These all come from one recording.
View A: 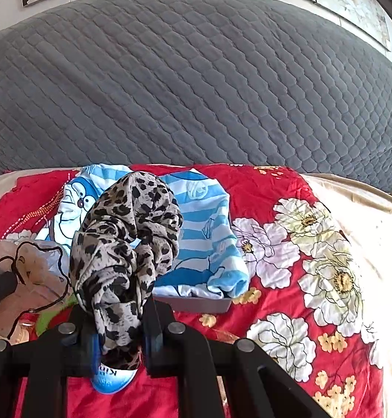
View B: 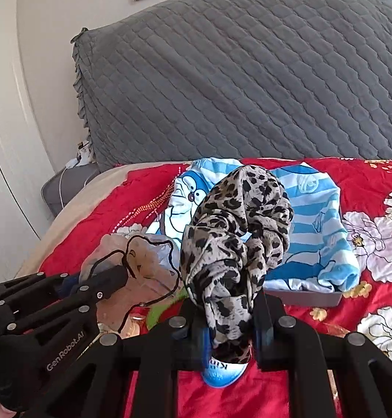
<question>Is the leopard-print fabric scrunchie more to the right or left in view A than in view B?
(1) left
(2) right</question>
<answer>(1) left</answer>
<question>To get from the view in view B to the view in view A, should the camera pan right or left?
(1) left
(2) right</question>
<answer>(2) right</answer>
